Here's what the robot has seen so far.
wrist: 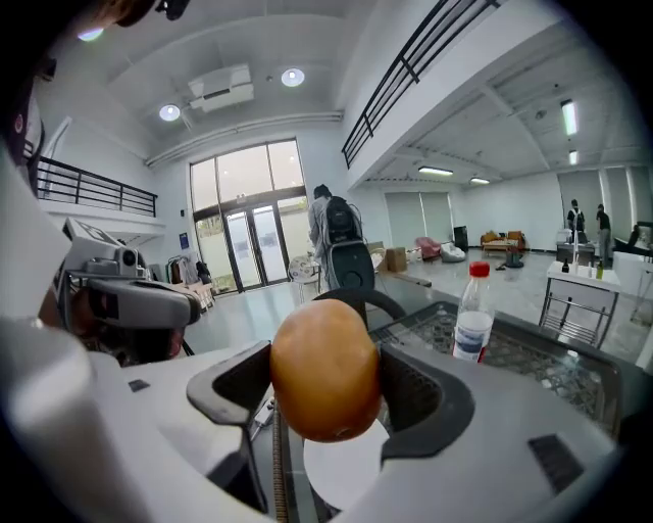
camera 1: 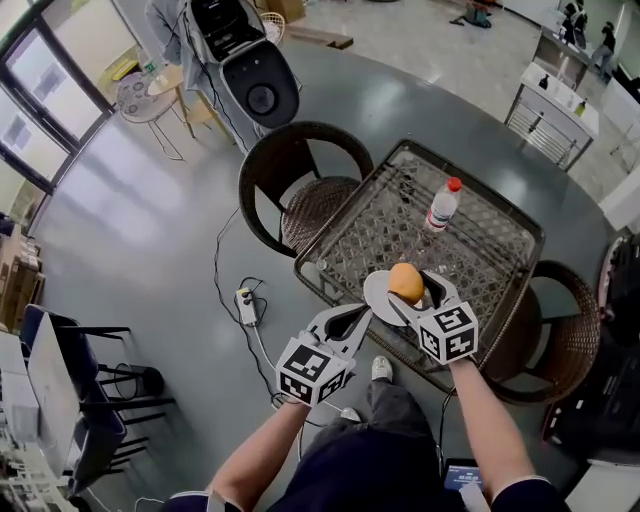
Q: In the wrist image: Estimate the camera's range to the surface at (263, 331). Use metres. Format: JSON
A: {"estimate_m": 1.91}
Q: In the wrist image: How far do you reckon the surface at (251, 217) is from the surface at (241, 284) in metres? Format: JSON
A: {"estimate_m": 1.94}
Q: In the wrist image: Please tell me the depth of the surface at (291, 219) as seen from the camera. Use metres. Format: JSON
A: {"estimate_m": 4.17}
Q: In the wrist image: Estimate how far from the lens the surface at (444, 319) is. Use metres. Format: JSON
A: {"estimate_m": 0.42}
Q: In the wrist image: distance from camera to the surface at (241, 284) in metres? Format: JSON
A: {"estimate_m": 4.12}
